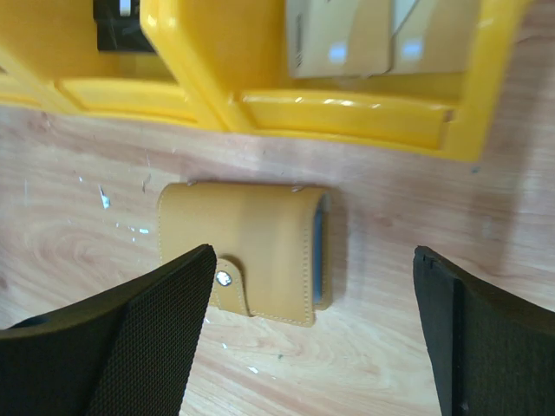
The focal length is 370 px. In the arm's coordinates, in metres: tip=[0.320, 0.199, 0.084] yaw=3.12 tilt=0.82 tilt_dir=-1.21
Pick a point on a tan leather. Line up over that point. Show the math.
Tan leather: at (251, 220)
Where the gripper would land: (360, 228)
Error right in the image ≈ -0.052 m
Error up in the image ≈ 0.006 m
Image right, in the arm's axes = (cos(yaw), sin(yaw)) = (cos(3.12), sin(3.12)) = (-1.000, 0.022)
Image up, in the arm's axes = (-sin(yaw), cos(yaw)) = (-0.022, -1.000)
Move = error right * image right + error up * image up = -0.052 * (-1.000, 0.022) + 0.006 * (-0.022, -1.000) = (0.052, -0.007) m
Goal = tip + move = (0.320, 0.199) + (0.052, -0.007) = (0.372, 0.192) m
Length of the move = sqrt(0.052^2 + (-0.007)^2) = 0.052 m
Lined up before moving (within 0.02 m)? 0.052 >= 0.02, so no
